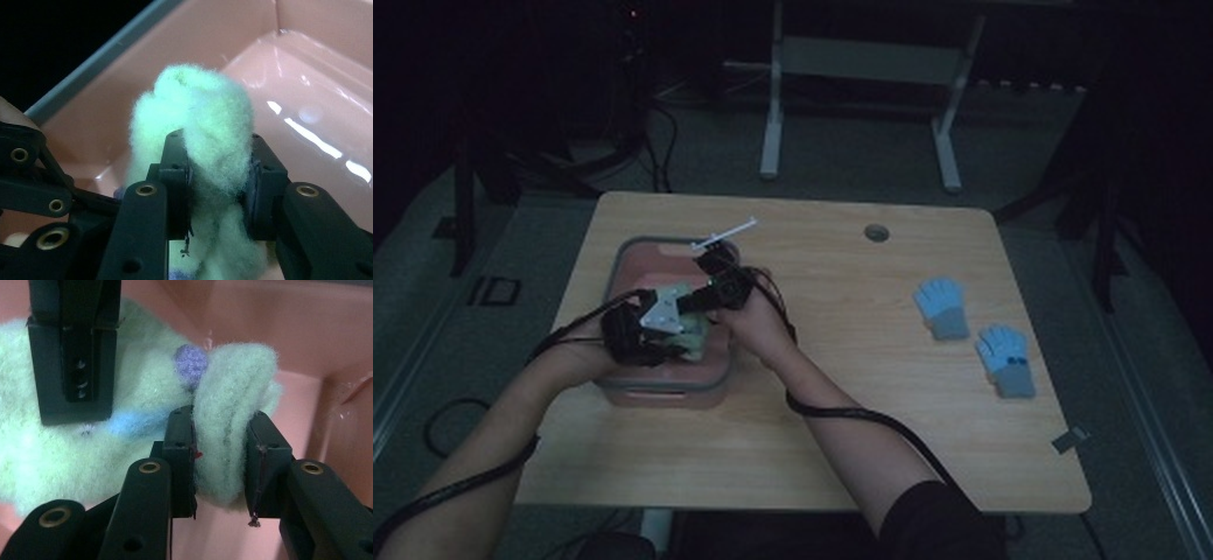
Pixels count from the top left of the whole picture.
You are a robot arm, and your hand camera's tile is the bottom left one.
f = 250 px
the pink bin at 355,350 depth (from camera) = 5 in
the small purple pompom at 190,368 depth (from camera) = 4 in
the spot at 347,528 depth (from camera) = 2 in
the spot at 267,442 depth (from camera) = 3 in
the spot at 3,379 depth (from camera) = 3 in
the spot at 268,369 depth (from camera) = 4 in
